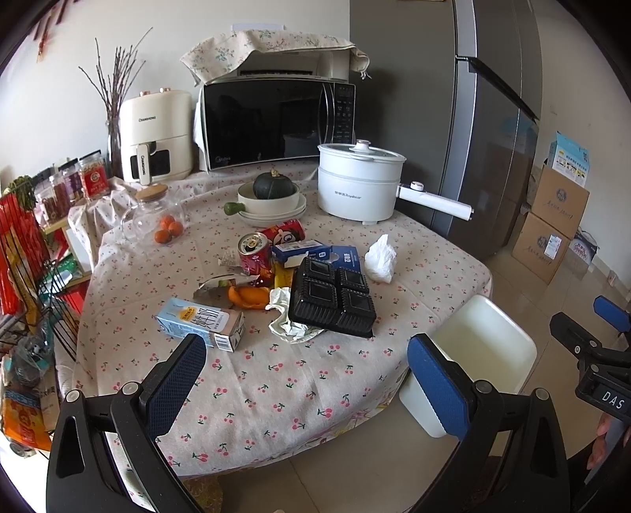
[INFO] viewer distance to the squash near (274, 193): 21.1 inches
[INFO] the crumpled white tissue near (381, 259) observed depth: 15.4 inches
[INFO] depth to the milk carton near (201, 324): 11.1 inches
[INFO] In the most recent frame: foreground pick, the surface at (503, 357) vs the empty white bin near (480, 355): the surface at (503, 357)
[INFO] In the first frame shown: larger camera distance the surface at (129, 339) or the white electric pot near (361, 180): the white electric pot near (361, 180)
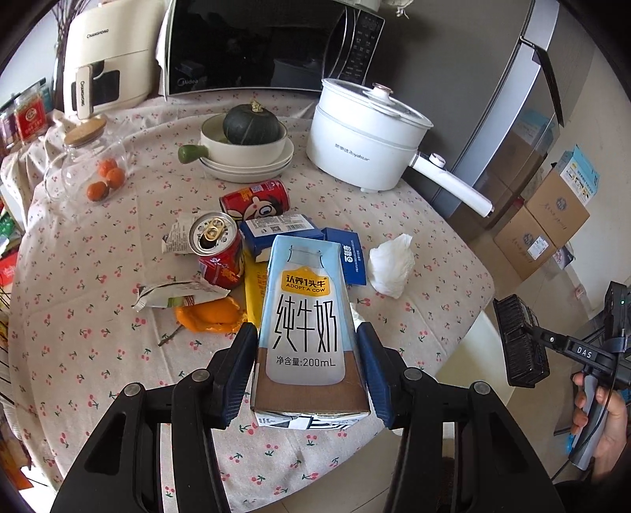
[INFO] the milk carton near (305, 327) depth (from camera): 4.3 inches
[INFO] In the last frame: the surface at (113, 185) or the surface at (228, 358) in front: the surface at (228, 358)
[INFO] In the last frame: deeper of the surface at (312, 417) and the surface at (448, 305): the surface at (448, 305)
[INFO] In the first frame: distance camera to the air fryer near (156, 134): 19.6 inches
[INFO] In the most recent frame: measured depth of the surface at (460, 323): 12.0 inches
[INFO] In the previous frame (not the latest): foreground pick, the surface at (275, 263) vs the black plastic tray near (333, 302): the black plastic tray near (333, 302)
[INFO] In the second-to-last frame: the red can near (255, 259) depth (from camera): 13.9 inches
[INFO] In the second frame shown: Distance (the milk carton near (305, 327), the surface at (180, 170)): 15.9 inches
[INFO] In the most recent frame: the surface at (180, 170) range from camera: 14.6 inches
